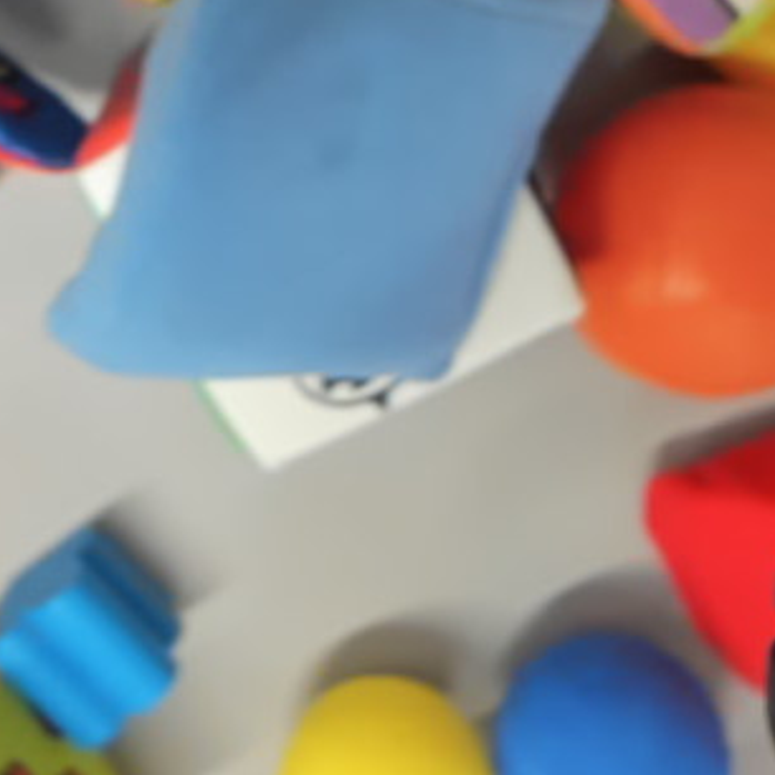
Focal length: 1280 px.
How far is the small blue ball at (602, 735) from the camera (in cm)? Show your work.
True size ≈ 5.8 cm
Endpoints: (495, 735), (723, 735)
Size in the image = 723 − 495 = 228 px
Depth = focal length × true size ÷ size in the image = 1280 × 5.8 ÷ 228 = 32.6 cm
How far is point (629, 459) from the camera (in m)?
0.354
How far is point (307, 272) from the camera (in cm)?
19.8
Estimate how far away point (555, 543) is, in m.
0.363
